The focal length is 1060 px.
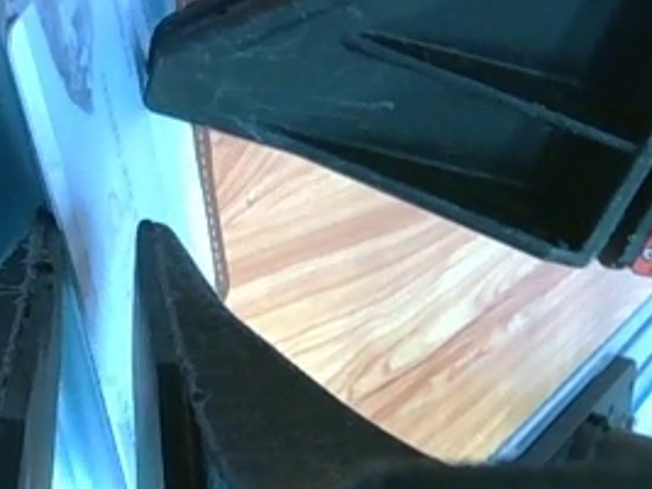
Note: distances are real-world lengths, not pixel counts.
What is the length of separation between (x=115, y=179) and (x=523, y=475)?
0.136m

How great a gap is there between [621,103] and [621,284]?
455 millimetres

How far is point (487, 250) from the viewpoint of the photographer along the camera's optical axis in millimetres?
412

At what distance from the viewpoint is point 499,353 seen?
45.2cm

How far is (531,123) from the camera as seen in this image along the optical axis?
186 mm

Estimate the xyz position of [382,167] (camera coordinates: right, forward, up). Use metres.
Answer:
(0.009, 0.188, 0.014)

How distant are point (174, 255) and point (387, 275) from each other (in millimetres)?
212

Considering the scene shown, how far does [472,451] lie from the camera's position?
44.5 cm

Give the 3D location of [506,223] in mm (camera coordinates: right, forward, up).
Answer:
(29, 188, 4)

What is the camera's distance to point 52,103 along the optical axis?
0.469ft

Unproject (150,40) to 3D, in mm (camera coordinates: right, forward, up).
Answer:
(-31, 180, 35)

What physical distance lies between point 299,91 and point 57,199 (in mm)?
53

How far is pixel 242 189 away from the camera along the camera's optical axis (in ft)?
0.821

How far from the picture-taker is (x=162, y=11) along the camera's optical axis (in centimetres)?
19.0

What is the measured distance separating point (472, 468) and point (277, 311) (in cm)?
24.3

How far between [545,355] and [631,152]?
1.129 ft

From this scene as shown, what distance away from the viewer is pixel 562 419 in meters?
0.542

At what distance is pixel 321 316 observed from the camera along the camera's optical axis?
0.302 meters
